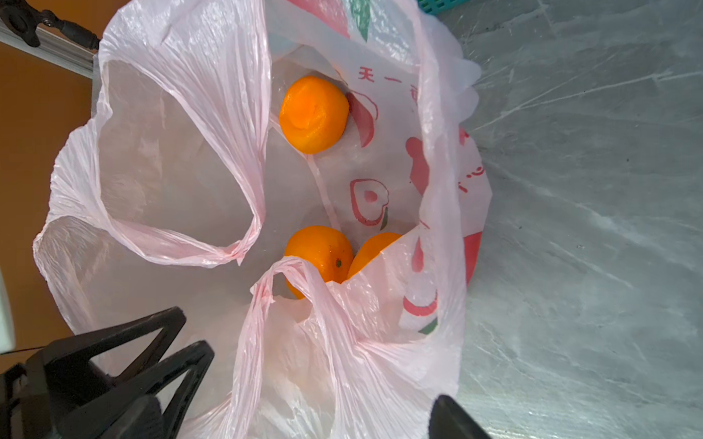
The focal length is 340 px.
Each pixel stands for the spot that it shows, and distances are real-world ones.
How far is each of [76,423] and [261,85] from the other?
17.8cm

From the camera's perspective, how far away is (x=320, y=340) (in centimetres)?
21.7

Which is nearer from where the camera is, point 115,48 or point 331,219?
point 115,48

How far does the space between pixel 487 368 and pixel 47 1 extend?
3.095 feet

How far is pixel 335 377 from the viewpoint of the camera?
0.193m

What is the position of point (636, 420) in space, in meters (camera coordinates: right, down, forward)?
(0.185, 0.125, 0.259)

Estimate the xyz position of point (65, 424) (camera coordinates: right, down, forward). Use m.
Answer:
(-0.133, 0.090, 0.136)

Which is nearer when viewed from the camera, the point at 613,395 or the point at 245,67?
the point at 245,67

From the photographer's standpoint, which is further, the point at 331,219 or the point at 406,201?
the point at 331,219

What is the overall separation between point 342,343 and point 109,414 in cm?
12.6

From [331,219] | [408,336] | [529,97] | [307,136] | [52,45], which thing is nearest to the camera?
[408,336]

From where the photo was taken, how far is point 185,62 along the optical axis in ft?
0.539

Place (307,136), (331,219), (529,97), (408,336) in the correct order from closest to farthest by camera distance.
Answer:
(408,336) < (529,97) < (307,136) < (331,219)

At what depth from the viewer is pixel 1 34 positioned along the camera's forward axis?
1.936 ft

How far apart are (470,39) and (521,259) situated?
7.42 inches

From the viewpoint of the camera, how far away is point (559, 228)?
0.288m

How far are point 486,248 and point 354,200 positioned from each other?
5.10 inches

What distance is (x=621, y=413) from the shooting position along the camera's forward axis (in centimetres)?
26.2

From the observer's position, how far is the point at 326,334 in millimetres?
200

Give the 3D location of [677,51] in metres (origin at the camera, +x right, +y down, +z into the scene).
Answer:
(0.216, -0.107, 0.271)

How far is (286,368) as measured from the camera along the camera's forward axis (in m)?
0.221

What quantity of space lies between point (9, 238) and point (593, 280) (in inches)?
35.14

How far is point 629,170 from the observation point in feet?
0.900
